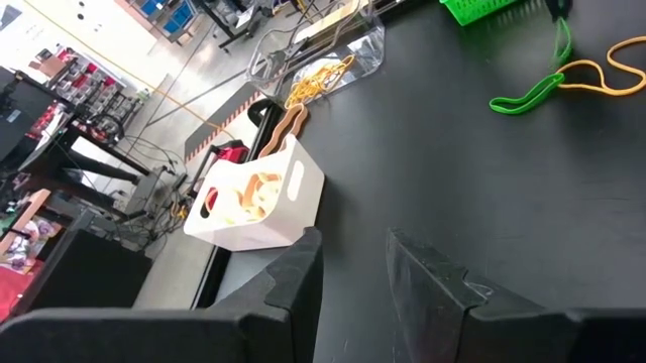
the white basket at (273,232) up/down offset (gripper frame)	142mm down
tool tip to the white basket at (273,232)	315mm
